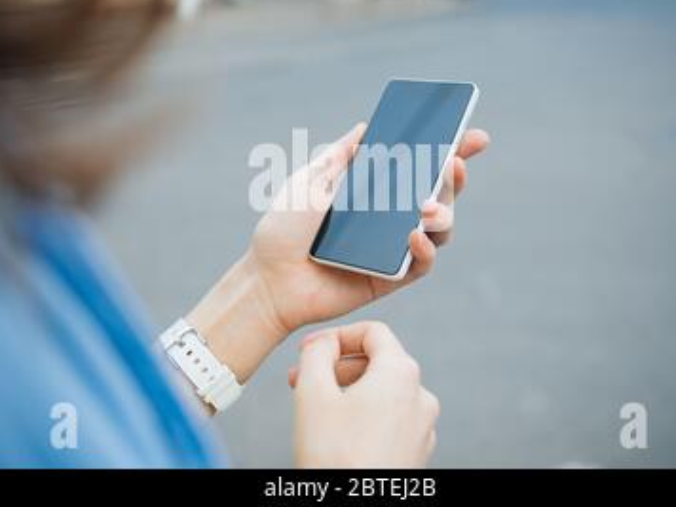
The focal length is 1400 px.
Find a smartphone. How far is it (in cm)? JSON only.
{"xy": [394, 177], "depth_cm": 88.4}
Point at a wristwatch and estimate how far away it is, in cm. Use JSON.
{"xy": [200, 365], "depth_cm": 83.5}
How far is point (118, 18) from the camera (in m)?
0.60
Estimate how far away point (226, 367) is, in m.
0.84
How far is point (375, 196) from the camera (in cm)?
87.9
